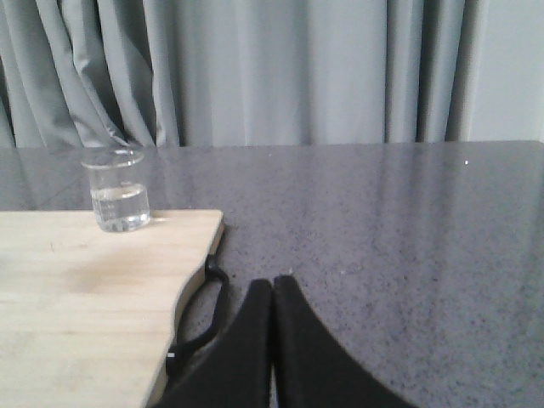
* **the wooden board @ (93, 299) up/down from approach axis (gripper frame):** down 8.3 centimeters
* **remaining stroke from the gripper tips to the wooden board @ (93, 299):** 12.6 centimeters
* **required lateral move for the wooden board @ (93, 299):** left
